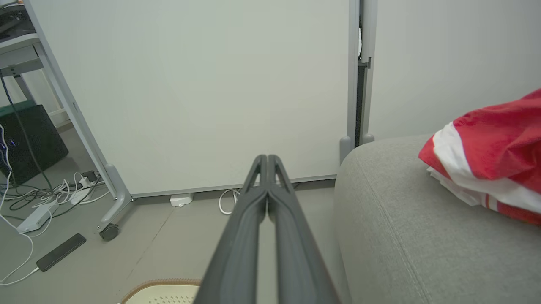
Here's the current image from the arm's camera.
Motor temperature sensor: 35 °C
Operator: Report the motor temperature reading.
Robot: 35 °C
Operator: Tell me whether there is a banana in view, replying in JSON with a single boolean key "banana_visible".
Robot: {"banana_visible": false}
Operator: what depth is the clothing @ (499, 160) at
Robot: about 19.5 cm
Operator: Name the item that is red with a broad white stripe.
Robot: It is a folded piece of fabric, probably a garment.
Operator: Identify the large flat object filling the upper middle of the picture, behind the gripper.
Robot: It is a white board on a wheeled frame.
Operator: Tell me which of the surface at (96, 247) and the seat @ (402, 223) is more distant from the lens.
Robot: the surface at (96, 247)
